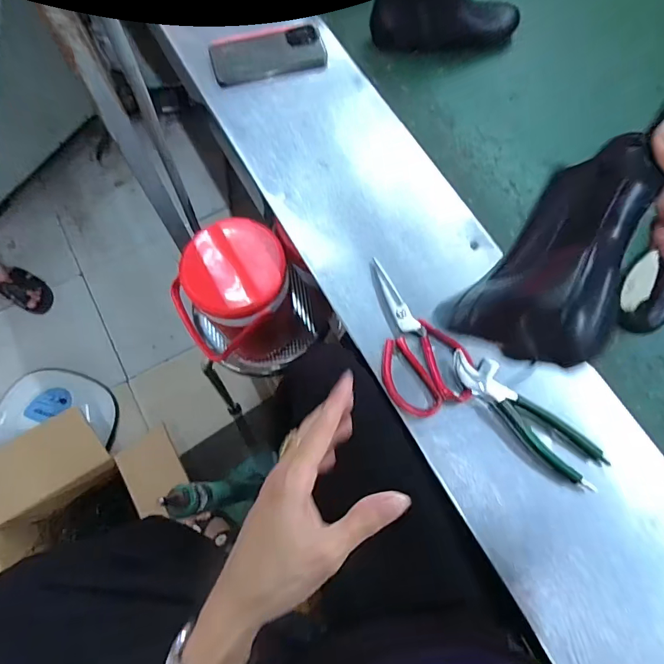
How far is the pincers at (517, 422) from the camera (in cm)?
47.9
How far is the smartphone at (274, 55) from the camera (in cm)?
64.9
